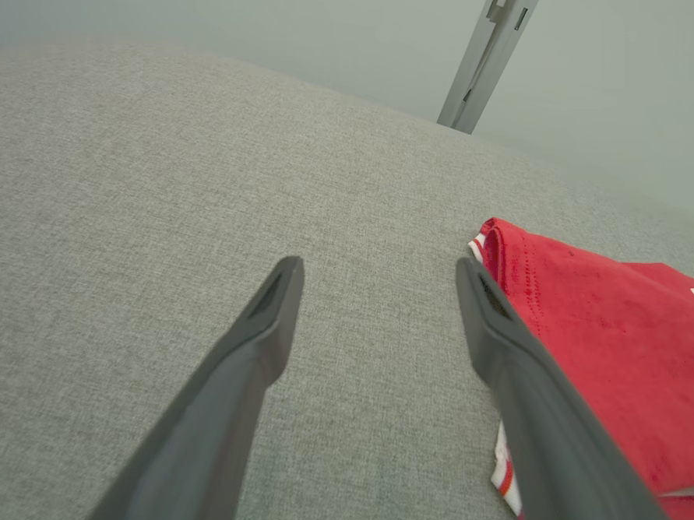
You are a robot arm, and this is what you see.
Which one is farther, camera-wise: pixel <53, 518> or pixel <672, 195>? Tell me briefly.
Pixel <672, 195>, by depth.
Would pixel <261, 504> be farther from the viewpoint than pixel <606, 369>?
No
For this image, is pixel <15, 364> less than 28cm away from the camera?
Yes
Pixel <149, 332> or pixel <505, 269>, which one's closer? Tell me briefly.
It's pixel <149, 332>.
